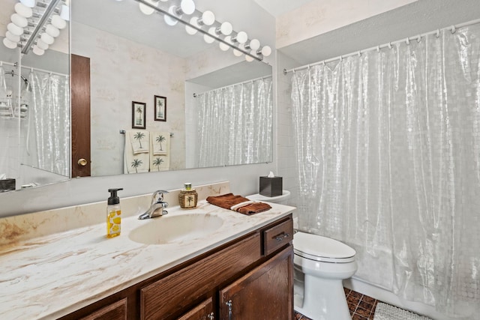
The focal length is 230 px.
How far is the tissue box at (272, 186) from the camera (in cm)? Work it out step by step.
Edge pixels: (259, 186), (282, 186)
Physical size ≈ 17.6 cm
Size in pixels = 282 − 259 = 23 px
Depth = focal length × physical size ÷ size in pixels = 230 × 17.6 ÷ 23 = 176.0 cm
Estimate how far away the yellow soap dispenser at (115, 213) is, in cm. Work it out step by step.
Edge pixels: (115, 188), (113, 237)
Physical size ≈ 17.8 cm
Size in pixels = √((115 − 113)² + (237 − 188)²) = 49 px
Depth = focal length × physical size ÷ size in pixels = 230 × 17.8 ÷ 49 = 83.6 cm
